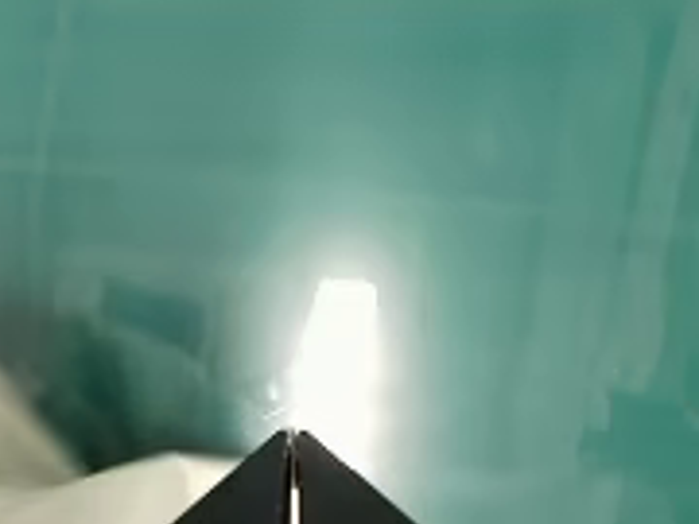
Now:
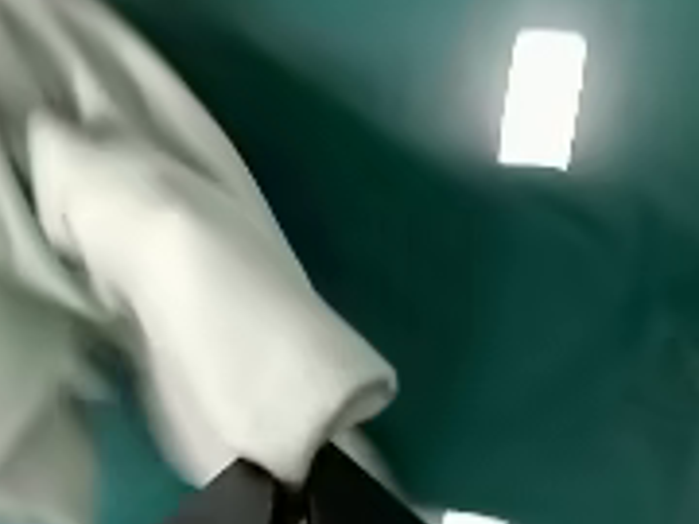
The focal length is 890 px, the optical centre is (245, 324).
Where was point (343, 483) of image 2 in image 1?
on the gripper
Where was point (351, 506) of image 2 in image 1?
on the gripper
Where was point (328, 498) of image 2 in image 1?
on the gripper
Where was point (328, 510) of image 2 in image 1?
on the gripper
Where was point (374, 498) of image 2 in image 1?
on the gripper
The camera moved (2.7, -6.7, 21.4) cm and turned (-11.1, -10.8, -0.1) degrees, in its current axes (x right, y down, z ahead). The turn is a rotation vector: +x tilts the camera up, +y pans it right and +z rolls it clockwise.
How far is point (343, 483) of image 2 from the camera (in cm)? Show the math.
Same point in image 1: it moves with the camera, so can't triangulate
Depth ~ 14.1 cm
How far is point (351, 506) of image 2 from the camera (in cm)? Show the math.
Same point in image 1: it moves with the camera, so can't triangulate
Depth ~ 13.3 cm
